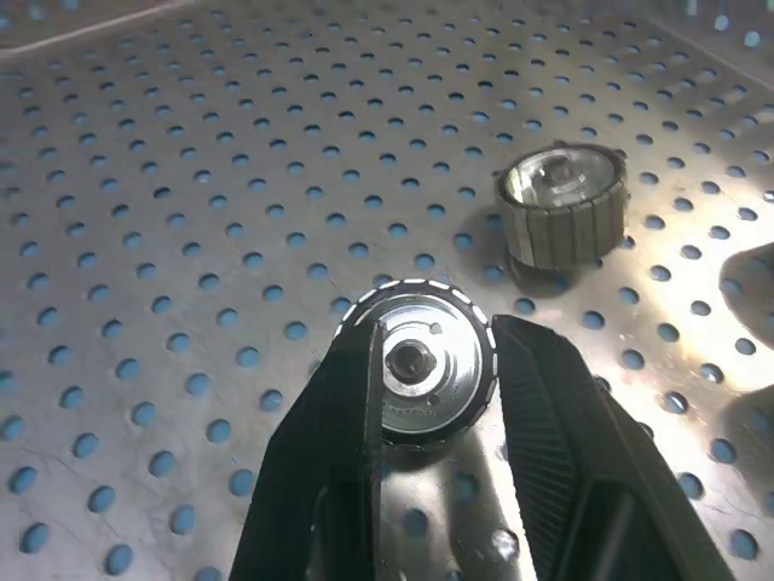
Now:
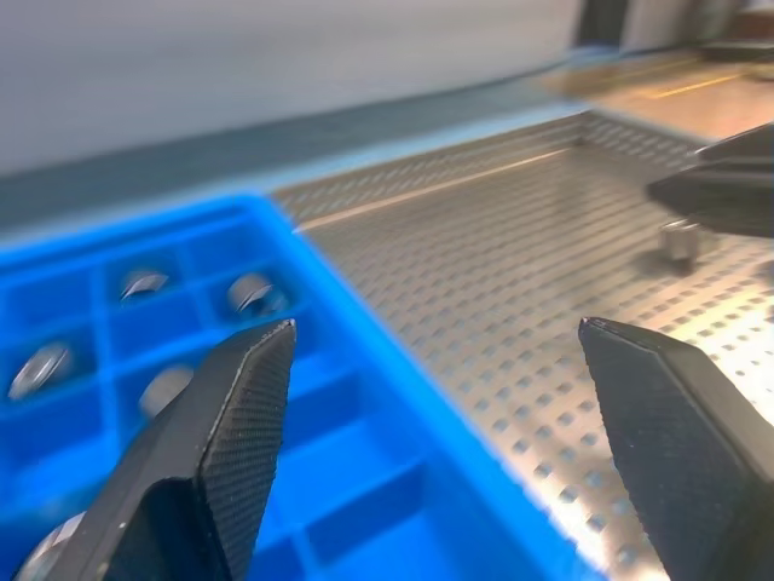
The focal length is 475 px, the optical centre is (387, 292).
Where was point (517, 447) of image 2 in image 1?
out of view
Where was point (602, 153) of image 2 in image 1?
out of view
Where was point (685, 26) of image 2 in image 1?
out of view
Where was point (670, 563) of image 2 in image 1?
on the gripper
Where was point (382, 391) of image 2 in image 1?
out of view
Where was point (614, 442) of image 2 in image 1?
on the gripper
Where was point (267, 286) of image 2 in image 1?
out of view
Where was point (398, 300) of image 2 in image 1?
out of view
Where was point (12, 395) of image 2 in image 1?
out of view
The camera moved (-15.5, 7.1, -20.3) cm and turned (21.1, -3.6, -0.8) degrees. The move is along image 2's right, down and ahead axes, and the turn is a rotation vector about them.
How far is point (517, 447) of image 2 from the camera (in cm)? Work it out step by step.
Match in image 1: out of view, so can't triangulate
Depth ≈ 22.7 cm
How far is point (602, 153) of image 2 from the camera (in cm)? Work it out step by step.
Match in image 1: out of view, so can't triangulate
Depth ≈ 54.9 cm
